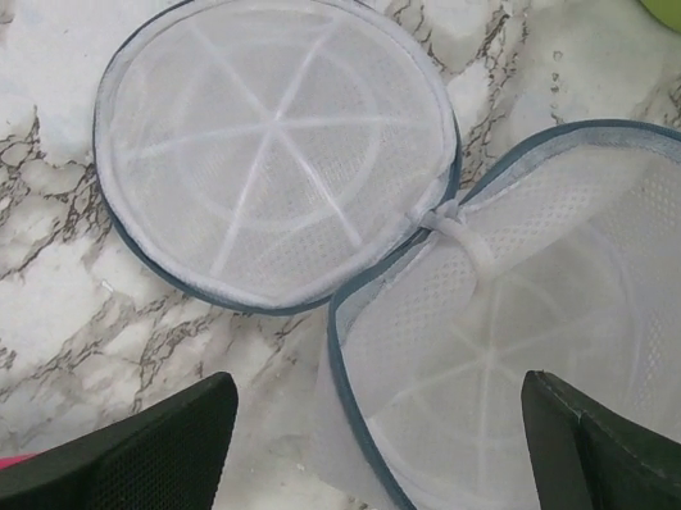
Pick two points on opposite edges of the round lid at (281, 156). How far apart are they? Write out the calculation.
Physical size ≈ 16.8 cm
Opposite edges: (95, 156), (454, 156)
Size in the image = 454 - 95 = 359 px
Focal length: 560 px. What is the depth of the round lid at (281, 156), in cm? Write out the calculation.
Distance from the camera = focal length · physical size / size in the image = 560 · 16.8 / 359 = 26.2 cm
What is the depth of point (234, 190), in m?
0.265
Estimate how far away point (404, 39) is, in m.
0.273
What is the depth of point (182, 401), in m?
0.116
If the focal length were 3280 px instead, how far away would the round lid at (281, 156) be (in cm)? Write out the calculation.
Distance from the camera = focal length · physical size / size in the image = 3280 · 16.8 / 359 = 153.5 cm
